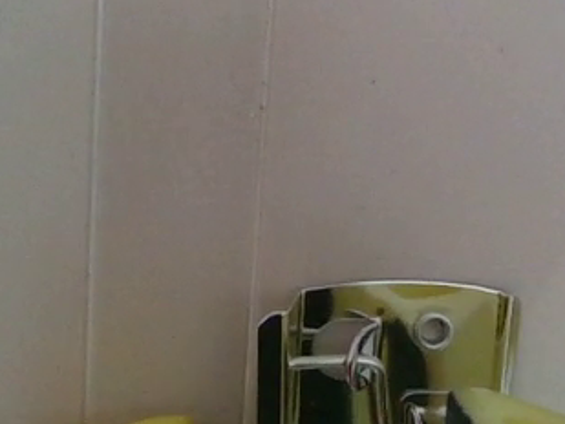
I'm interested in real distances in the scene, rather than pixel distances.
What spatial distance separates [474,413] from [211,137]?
1.79 inches

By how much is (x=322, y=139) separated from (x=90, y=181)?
1.18 inches

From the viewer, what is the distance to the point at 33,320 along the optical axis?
0.094 meters

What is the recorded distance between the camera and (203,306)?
0.096 metres

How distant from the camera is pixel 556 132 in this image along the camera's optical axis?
9.5 cm

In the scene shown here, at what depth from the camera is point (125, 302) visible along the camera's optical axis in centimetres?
9.5

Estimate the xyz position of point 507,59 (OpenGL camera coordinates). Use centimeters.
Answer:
(3.0, 2.0, -9.2)

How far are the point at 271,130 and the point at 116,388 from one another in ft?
0.130

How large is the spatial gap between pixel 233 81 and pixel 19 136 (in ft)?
0.089

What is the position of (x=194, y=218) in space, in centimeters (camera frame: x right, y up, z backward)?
(-1.1, -0.1, -9.3)

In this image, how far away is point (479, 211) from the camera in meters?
0.096

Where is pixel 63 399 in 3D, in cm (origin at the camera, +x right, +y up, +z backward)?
(-2.9, -2.4, -9.7)

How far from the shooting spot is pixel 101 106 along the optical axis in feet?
0.294

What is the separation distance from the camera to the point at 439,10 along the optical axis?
0.296 feet

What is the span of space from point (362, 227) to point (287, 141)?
0.015m

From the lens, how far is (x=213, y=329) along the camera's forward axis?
3.80 inches

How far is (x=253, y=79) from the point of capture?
9.0cm
